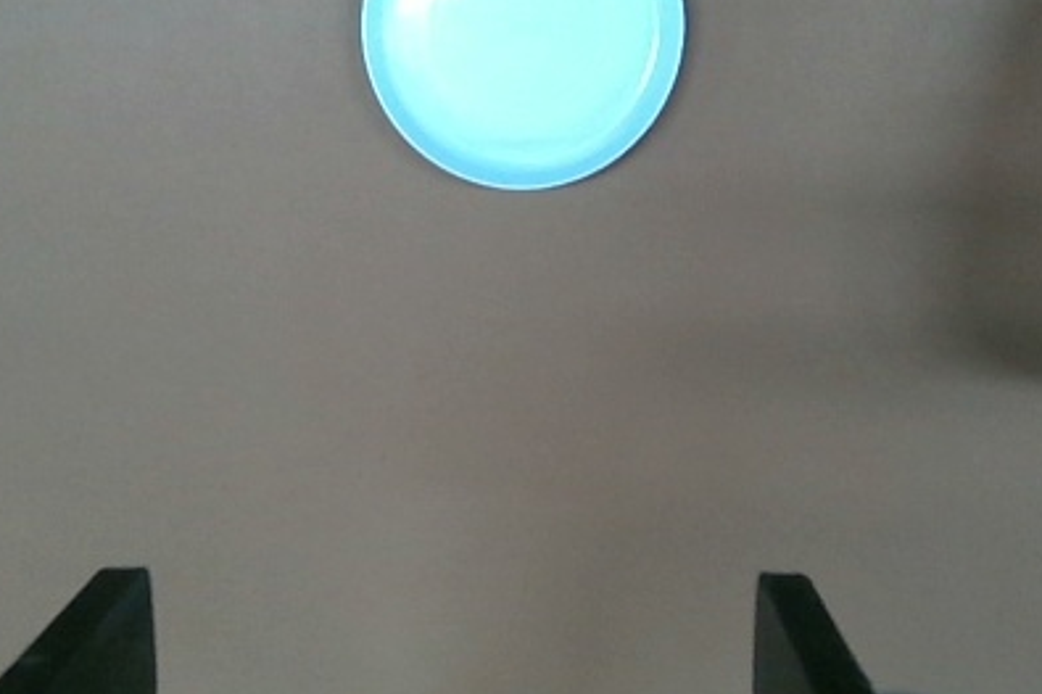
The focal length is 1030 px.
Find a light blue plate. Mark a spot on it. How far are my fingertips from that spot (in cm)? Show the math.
Where the fingertips would meet: pixel (453, 630), depth: about 16.4 cm
Light blue plate: pixel (523, 9), depth: about 59.4 cm
Ahead = object depth - fingertip depth = 59.4 - 16.4 = 43.0 cm
Right of the fingertips: about 1.4 cm
Down from the fingertips: about -19.8 cm
Straight-line distance = sqrt(ahead^2 + right^2 + down^2) = sqrt(43.0^2 + 1.4^2 + (-19.8)^2) = 47.4 cm
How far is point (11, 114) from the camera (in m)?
0.628
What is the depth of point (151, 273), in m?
0.643
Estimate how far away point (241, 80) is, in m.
0.618
